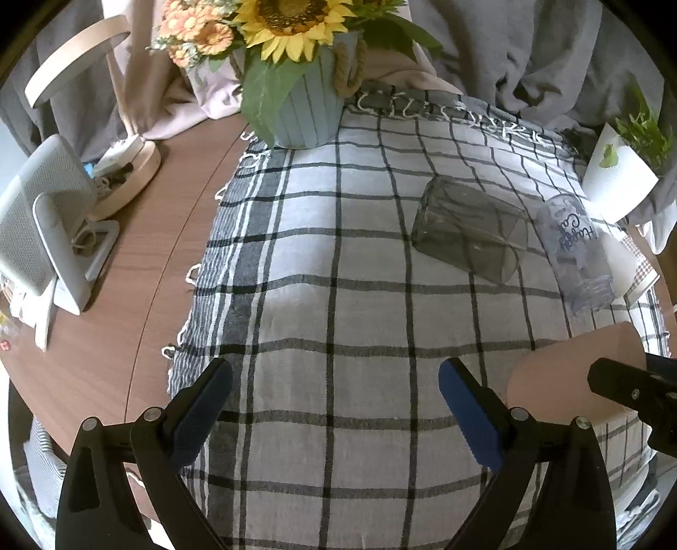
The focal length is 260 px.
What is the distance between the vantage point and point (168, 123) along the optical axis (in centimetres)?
37.0

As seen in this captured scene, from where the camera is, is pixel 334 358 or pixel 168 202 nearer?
pixel 334 358

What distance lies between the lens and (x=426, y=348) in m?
0.183

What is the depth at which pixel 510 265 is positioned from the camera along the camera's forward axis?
21.3cm

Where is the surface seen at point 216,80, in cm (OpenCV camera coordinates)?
(-22.9, -40.0, 34.3)

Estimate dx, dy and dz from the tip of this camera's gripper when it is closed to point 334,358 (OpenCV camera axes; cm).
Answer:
(-0.1, 1.7, 5.2)

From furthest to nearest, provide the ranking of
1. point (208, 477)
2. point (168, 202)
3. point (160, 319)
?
point (168, 202) > point (160, 319) > point (208, 477)

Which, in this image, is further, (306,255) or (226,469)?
(306,255)

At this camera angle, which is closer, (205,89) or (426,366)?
(426,366)

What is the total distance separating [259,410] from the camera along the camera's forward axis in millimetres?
165

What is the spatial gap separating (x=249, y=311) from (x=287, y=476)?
13.1 centimetres

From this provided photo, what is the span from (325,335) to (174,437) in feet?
0.461

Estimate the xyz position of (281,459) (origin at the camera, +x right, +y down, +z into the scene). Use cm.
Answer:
(-3.7, 11.9, 14.8)

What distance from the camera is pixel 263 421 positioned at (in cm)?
16.1

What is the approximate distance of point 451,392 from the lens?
3.70 inches

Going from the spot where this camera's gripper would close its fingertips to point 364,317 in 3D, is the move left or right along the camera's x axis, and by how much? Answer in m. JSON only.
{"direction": "right", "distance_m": 0.022}

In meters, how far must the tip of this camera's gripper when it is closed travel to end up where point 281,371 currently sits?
0.067

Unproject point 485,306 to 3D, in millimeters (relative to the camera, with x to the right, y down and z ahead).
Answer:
(129, 17, 197)

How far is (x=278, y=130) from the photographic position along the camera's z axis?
0.280 metres

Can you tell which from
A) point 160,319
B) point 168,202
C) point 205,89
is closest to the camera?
point 160,319

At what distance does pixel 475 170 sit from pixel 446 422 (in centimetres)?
30.4

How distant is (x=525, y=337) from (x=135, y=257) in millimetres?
417

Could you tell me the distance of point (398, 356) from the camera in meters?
0.182

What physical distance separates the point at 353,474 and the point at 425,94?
1.702 feet

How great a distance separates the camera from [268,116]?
0.183 m

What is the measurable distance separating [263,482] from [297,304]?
0.461 ft

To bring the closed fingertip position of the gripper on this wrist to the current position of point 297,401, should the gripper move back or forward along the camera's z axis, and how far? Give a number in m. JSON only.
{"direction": "forward", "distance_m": 0.038}
